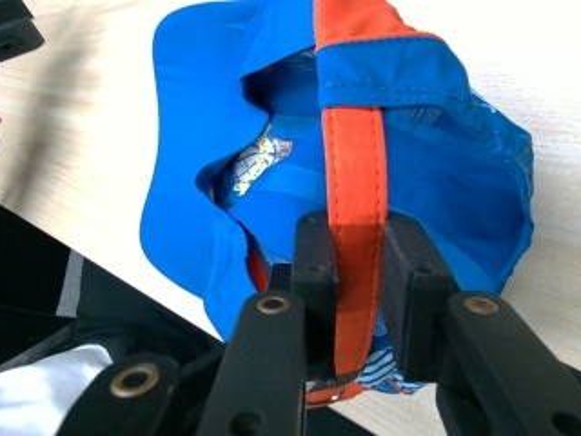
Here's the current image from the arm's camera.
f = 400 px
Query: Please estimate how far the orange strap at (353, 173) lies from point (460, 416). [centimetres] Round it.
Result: Roughly 6 centimetres
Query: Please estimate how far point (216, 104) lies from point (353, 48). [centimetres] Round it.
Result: Roughly 18 centimetres
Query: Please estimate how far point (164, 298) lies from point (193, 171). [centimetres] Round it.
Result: Roughly 9 centimetres
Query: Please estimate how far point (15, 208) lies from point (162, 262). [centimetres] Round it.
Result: Roughly 29 centimetres
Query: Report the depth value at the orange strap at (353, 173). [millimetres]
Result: Roughly 101 millimetres
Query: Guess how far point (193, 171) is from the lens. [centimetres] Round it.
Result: Roughly 27 centimetres
